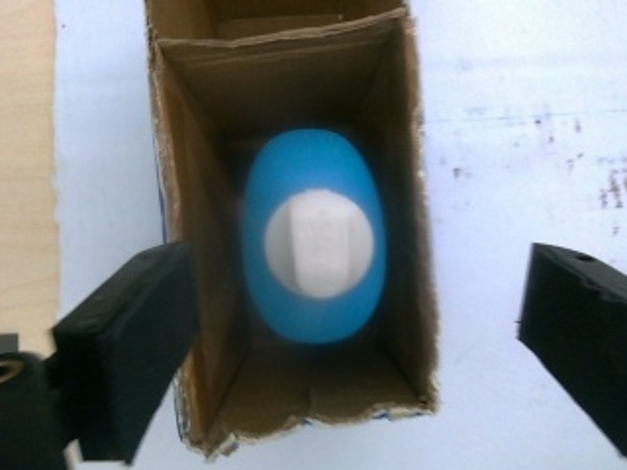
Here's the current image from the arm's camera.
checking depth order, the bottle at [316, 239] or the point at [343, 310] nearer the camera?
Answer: The closer one is the bottle at [316, 239].
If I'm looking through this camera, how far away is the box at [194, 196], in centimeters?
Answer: Close to 18.8 centimeters.
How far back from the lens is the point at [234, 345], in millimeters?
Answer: Roughly 249 millimeters from the viewpoint.
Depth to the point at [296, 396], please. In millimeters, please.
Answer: It's 190 millimeters away.
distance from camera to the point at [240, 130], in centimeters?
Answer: 27.7 centimeters or so.
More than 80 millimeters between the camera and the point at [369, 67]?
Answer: Yes.
